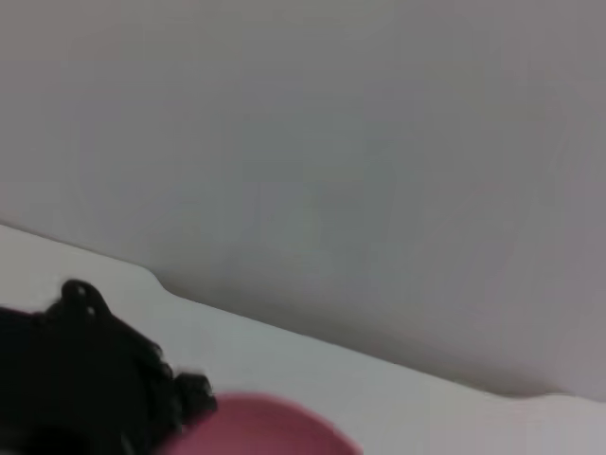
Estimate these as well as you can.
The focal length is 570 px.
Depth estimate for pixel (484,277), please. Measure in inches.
About 16 in.

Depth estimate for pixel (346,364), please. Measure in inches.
About 19 in.

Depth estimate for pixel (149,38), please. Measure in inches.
About 17 in.

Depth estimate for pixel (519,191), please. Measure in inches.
About 15 in.

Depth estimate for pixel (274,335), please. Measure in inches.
About 20 in.

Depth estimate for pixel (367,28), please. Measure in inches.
About 14 in.

